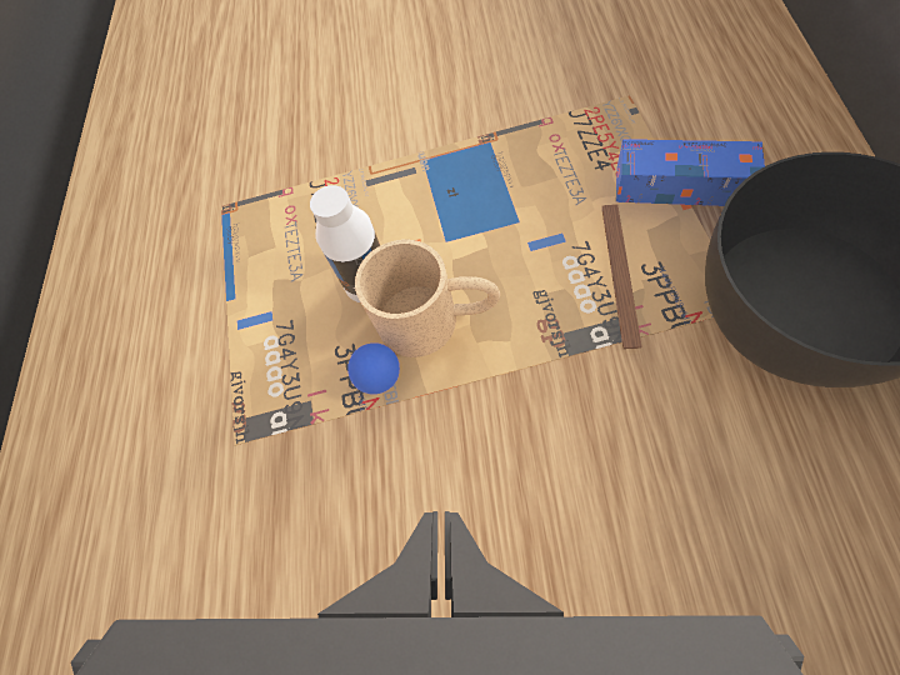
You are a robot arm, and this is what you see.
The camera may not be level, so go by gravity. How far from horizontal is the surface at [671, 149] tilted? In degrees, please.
0 degrees
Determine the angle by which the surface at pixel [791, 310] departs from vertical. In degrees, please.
90 degrees
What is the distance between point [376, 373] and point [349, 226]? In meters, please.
0.117 meters
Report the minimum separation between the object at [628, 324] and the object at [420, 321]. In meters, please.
0.105 meters
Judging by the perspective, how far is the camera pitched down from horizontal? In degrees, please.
63 degrees
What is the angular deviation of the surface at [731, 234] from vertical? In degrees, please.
20 degrees
